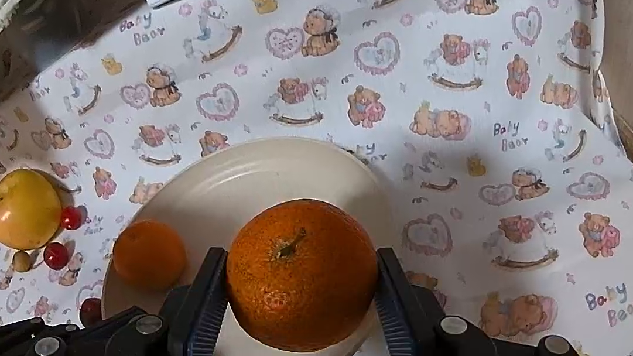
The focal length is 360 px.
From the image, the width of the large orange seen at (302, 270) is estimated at 4.5 cm.
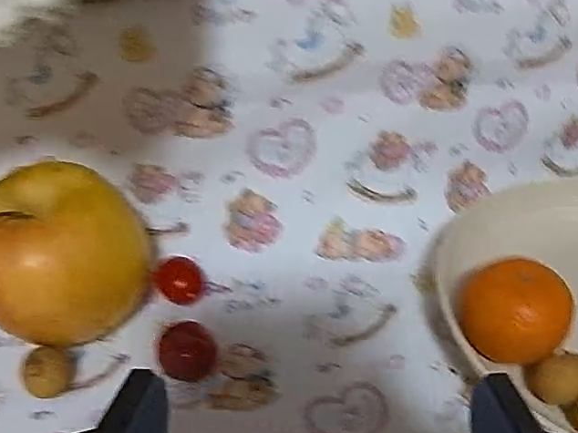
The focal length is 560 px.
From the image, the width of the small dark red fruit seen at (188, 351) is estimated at 2.6 cm.
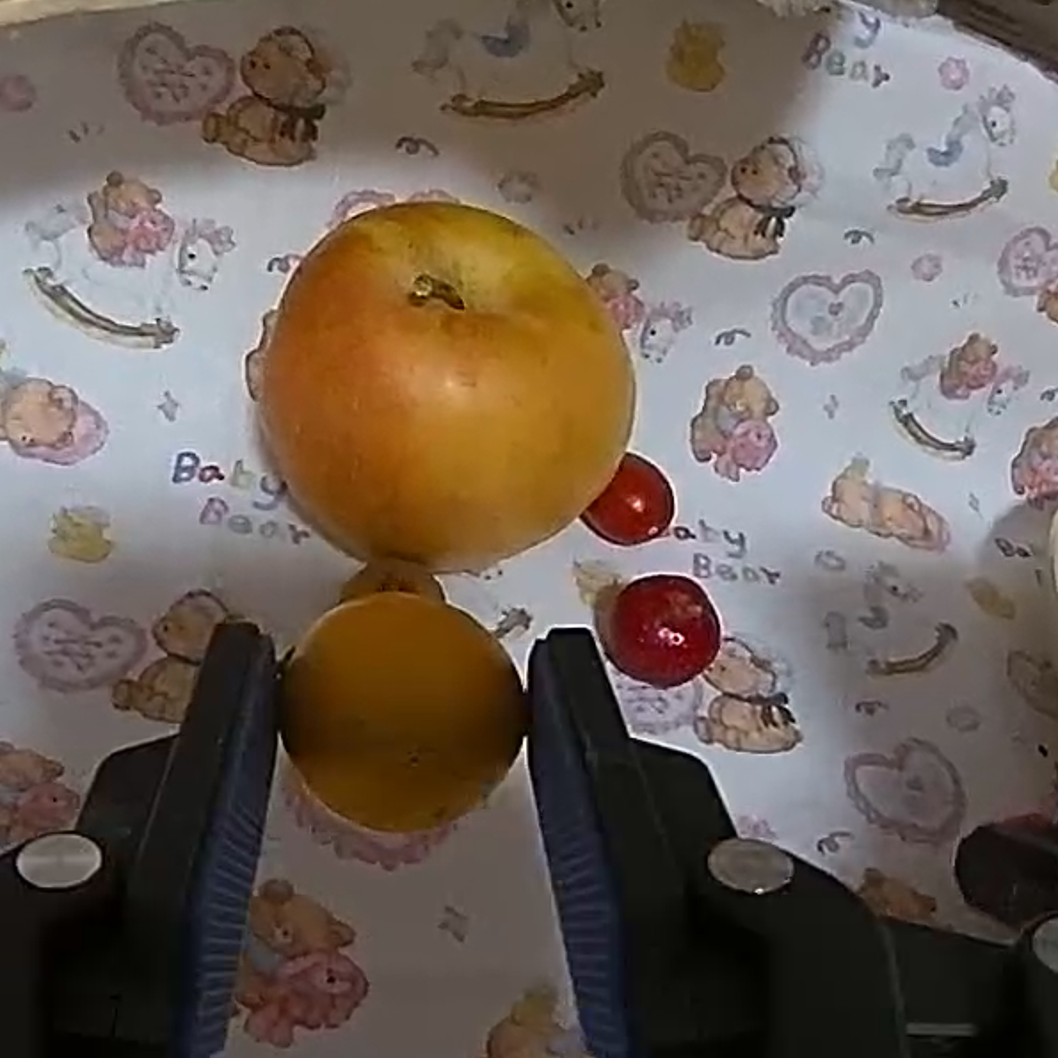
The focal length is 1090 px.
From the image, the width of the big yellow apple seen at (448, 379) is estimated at 8.4 cm.
